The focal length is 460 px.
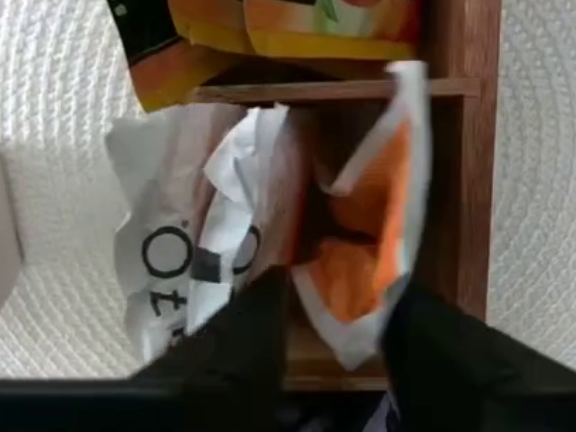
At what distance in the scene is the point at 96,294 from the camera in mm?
173

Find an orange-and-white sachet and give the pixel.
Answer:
[370,244]

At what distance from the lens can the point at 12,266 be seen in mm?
161

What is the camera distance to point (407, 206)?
0.264 feet

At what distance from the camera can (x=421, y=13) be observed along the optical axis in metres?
0.126

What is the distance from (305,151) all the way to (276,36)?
0.030 meters

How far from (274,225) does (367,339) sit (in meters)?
0.031

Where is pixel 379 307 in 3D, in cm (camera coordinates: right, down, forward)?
(1.7, 1.7, 8.4)

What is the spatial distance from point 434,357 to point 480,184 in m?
0.056

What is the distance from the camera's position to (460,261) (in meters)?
0.117

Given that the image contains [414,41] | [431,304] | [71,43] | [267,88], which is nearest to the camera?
[431,304]

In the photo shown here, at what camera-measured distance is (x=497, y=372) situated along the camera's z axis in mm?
60

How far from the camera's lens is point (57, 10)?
153 millimetres

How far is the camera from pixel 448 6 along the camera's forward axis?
111mm

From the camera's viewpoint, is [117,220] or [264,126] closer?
[264,126]

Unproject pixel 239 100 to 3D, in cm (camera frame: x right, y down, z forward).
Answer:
(-1.1, -2.6, 10.3)

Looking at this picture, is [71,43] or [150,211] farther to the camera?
[71,43]

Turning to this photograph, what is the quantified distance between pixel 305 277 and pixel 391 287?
26 mm
